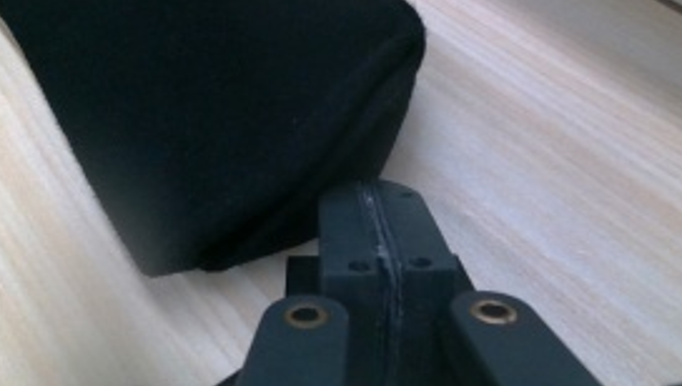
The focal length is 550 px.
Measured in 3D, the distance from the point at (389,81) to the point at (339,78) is 1 cm.
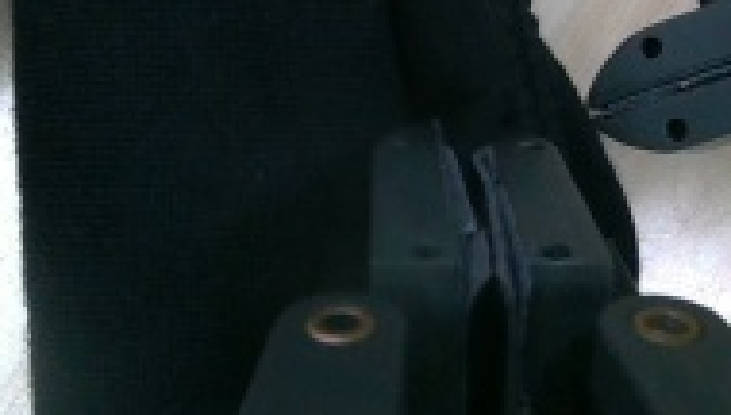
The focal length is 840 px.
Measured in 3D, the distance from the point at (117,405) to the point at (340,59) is 4 cm.
